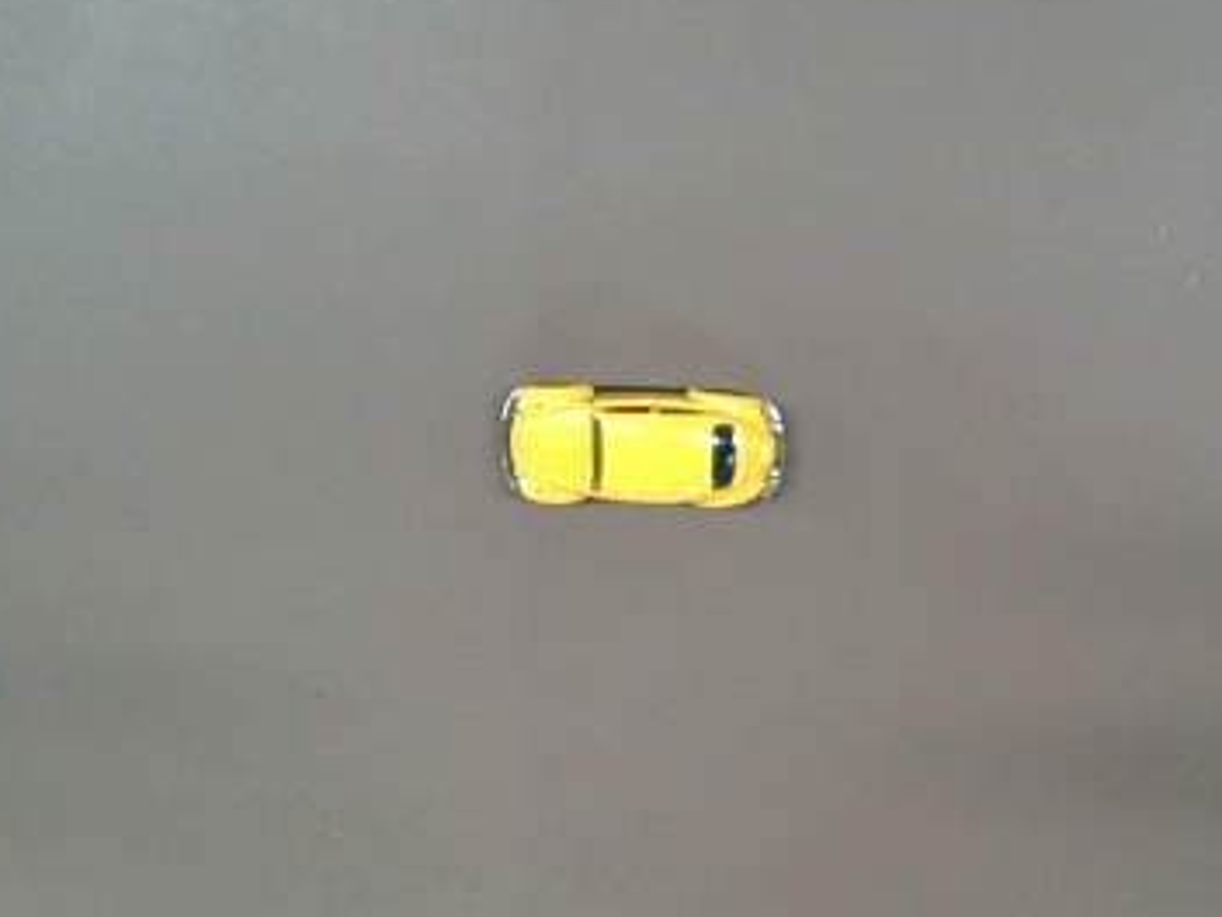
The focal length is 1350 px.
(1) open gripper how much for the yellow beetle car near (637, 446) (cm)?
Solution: About 4.5 cm.
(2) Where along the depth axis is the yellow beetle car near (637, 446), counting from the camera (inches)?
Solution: About 20.3 in.
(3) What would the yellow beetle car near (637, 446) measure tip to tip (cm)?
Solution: About 11.0 cm.
